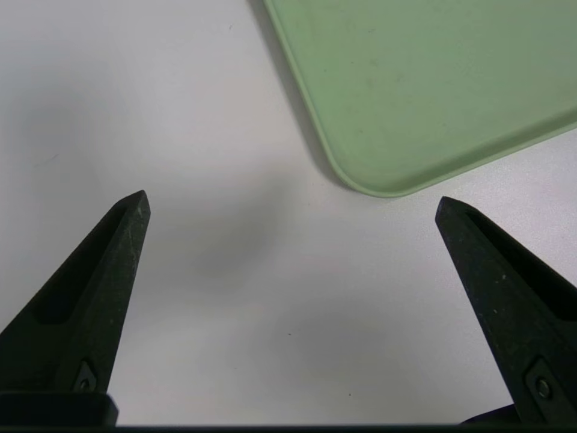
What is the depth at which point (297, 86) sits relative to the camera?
211mm

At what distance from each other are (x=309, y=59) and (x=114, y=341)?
0.177 metres

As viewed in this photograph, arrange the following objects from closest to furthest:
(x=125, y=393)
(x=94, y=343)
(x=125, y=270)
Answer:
(x=94, y=343) → (x=125, y=270) → (x=125, y=393)

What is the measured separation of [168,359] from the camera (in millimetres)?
232

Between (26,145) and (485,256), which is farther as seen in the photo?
(26,145)

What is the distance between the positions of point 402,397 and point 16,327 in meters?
0.221

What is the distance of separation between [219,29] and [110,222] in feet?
0.499

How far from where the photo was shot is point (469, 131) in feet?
0.712

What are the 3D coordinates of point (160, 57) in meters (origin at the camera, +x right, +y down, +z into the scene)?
(-0.072, -0.089, 0.212)

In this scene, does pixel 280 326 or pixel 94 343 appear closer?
pixel 94 343

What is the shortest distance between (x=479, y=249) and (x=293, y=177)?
131 millimetres

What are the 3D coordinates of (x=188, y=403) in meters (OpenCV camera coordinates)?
(-0.062, 0.116, 0.235)

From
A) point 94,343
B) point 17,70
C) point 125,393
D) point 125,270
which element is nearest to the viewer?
point 94,343

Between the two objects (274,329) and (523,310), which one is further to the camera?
(274,329)

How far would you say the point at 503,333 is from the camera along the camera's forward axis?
0.306ft

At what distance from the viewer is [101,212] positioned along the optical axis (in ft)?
0.726

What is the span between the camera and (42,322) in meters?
0.072

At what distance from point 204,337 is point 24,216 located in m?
0.131

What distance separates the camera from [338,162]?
21.7 cm

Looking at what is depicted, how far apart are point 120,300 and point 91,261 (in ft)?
0.045

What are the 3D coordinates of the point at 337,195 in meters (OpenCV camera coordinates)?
(0.027, -0.012, 0.221)

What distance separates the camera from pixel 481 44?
8.35 inches

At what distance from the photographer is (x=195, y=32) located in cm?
21.1
